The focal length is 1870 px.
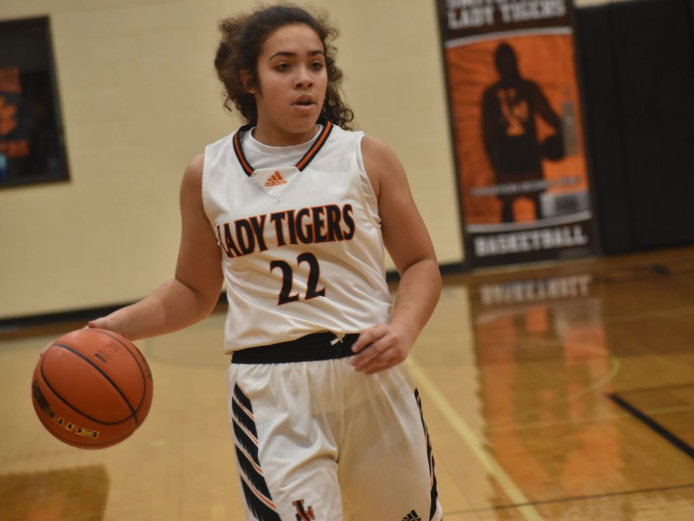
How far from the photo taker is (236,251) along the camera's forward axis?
158 inches

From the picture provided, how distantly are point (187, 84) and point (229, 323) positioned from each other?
14.1 meters

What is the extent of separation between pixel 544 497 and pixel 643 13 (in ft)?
39.9

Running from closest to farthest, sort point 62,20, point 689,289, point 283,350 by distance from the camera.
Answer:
1. point 283,350
2. point 689,289
3. point 62,20

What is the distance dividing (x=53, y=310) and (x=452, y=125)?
170 inches

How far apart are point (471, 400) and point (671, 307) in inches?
158

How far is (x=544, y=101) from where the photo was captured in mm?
18683

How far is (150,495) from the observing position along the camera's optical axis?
308 inches

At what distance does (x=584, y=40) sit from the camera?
60.9 feet

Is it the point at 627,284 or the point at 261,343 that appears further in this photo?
the point at 627,284

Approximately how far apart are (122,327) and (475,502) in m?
2.93

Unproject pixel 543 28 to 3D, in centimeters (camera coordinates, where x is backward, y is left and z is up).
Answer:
(-1848, -194, 229)

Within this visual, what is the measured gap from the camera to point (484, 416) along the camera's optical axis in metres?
9.15

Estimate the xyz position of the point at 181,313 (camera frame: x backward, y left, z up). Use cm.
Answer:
(-443, 39, -13)

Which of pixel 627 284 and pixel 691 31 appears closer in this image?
pixel 627 284

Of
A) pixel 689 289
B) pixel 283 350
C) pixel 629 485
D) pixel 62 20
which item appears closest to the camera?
pixel 283 350

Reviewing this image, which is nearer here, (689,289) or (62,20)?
(689,289)

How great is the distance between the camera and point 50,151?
712 inches

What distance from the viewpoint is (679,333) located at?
38.5 feet

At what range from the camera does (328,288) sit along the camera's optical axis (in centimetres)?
396

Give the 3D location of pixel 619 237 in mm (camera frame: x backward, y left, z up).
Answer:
(-18848, -2743, 231)

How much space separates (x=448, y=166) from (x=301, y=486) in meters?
14.9

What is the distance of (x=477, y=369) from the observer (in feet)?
36.3
